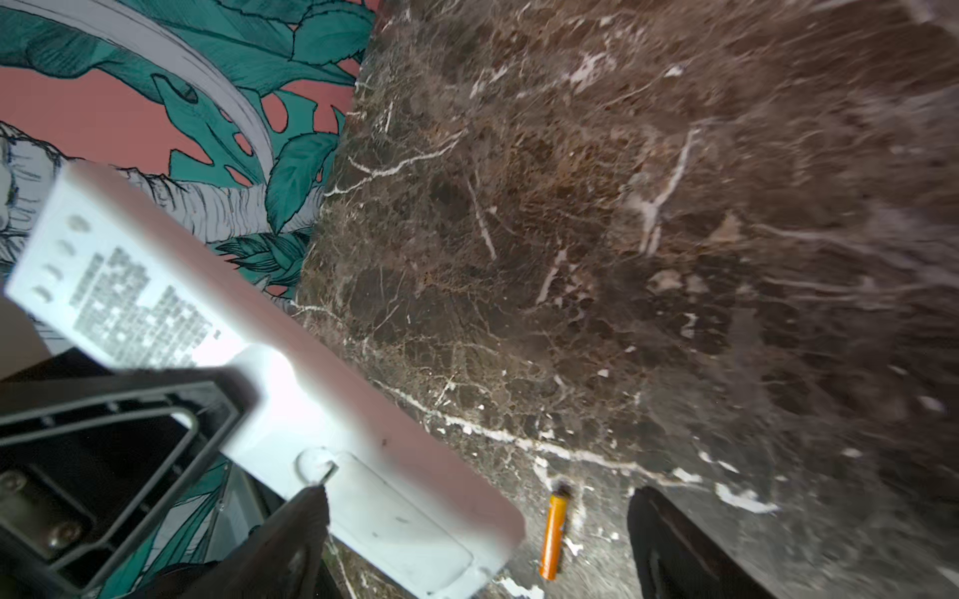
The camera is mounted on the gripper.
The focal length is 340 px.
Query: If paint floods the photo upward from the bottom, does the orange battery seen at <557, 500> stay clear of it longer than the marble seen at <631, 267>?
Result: No
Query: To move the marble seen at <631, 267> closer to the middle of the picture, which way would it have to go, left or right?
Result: Left
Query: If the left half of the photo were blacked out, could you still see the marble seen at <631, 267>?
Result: Yes
